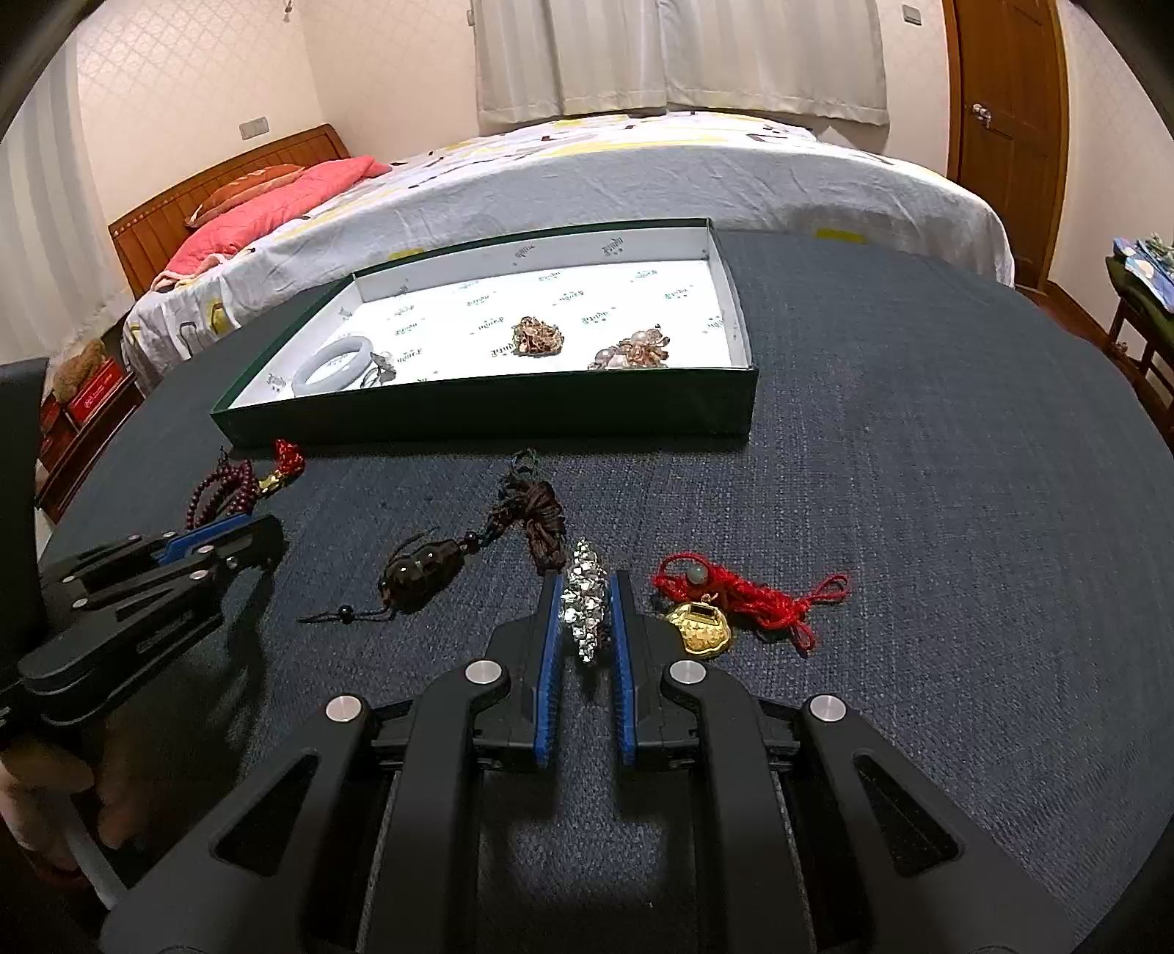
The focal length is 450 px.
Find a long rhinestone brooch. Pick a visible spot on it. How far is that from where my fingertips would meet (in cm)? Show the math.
Where the fingertips would meet: at (590, 598), depth ≈ 12.9 cm
Long rhinestone brooch: at (585, 602), depth ≈ 12.2 cm
Forward = object depth - fingertip depth = 12.2 - 12.9 = -0.7 cm
Right of the fingertips ≈ -0.1 cm
Down from the fingertips ≈ -0.1 cm
Total distance = √(forward² + right² + down²) = √((-0.7)² + (-0.1)² + (-0.1)²) = 0.7 cm
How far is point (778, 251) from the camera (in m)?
0.354
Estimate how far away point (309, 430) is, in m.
0.218
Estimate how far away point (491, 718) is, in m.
0.070
